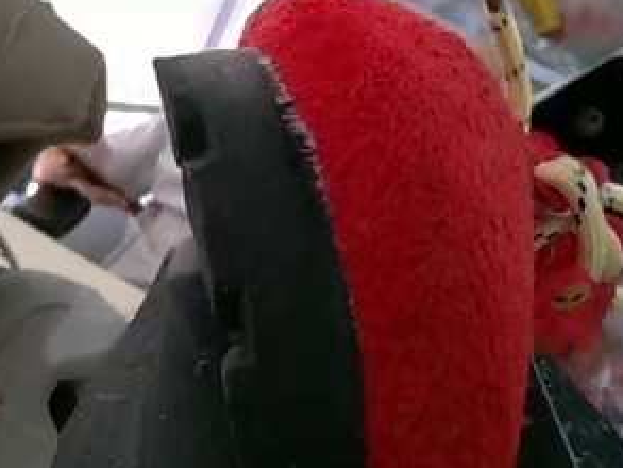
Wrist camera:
1. Camera distance of the spot at 581,143?
10.1 inches
2. Measure the straight-line distance from the spot at 422,281 to the spot at 581,143.
8.3 inches
3. Which of the spot at 66,294 or the spot at 207,266 is the shorter distance from the camera?
the spot at 207,266
4. Which is farther away in this picture, the spot at 94,109 or the spot at 422,281?
the spot at 94,109
5. Please tell me the depth of the spot at 351,422 as seen from the camera.
2.3 inches
6. what is distance of the spot at 239,343 to the camera
2.5 inches
7. Determine the distance from the spot at 351,422 to the spot at 239,343.
0.4 inches
